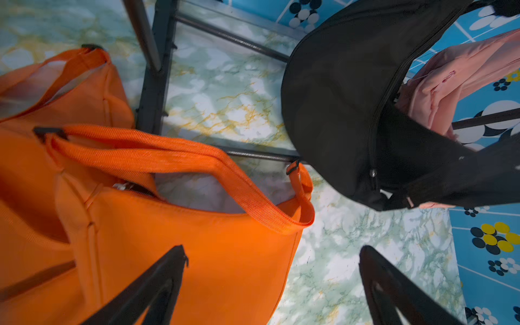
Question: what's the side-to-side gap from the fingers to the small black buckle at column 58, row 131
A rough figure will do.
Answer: 0.19 m left.

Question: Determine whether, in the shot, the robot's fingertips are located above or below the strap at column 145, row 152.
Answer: Below.

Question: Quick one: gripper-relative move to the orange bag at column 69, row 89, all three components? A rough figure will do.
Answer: 0.24 m left, then 0.05 m up, then 0.17 m forward.

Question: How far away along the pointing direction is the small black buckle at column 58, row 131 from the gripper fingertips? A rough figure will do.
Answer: 0.09 m.

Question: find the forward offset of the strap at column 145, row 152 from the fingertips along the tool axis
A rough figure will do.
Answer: 0.13 m.

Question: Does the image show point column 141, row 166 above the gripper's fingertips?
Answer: Yes.

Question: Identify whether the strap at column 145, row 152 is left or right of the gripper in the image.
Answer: Left.

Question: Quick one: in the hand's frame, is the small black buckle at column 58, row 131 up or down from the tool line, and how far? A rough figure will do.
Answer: 0.03 m up.

